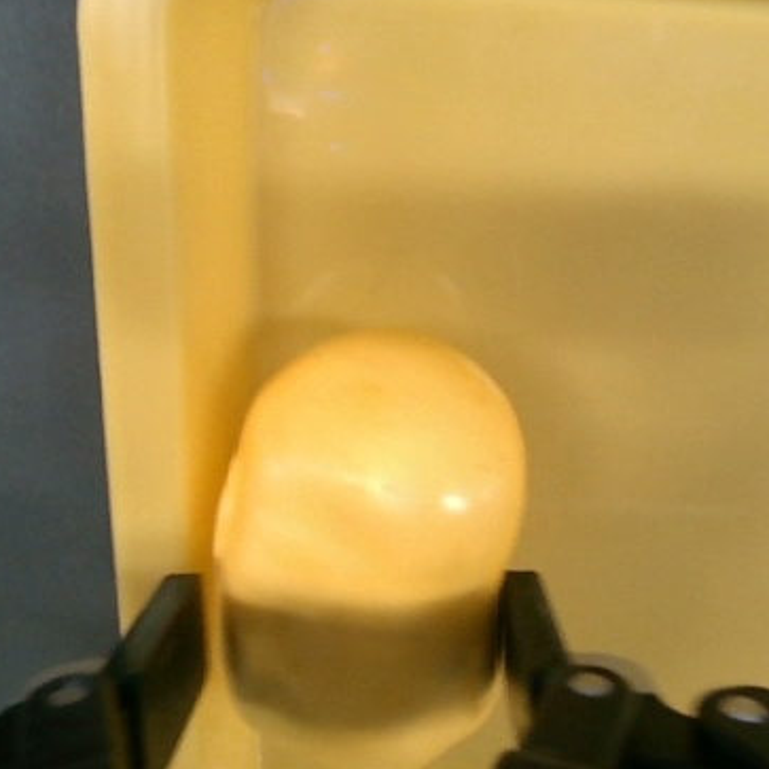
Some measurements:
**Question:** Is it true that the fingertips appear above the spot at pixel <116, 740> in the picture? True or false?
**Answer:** true

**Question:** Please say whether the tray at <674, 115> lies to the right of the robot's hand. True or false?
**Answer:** true

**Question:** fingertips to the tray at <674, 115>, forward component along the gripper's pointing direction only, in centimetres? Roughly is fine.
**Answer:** 1 cm

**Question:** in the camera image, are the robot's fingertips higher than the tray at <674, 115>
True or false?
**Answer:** false

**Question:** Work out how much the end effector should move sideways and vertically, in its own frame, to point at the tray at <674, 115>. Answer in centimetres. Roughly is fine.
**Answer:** 6 cm to the right; 11 cm up

